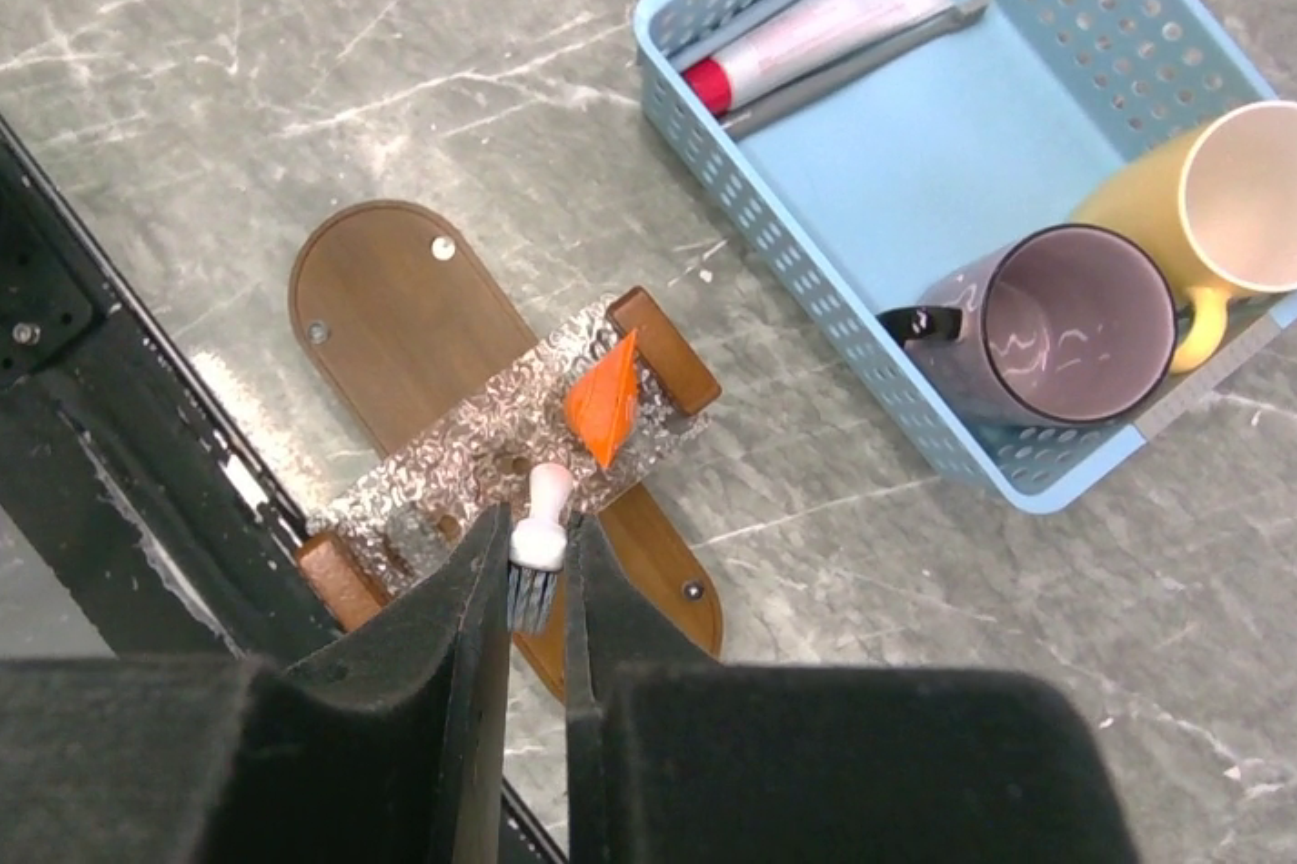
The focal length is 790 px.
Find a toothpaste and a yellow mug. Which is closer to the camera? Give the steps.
Toothpaste: at (826, 31), depth ≈ 41.3 cm
Yellow mug: at (1217, 200), depth ≈ 36.2 cm
Depths: 36.2 < 41.3
Answer: yellow mug
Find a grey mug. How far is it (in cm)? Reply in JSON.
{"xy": [1035, 337], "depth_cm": 41.9}
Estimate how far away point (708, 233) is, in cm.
43.5
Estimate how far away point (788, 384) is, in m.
0.43
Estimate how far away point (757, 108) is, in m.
0.42
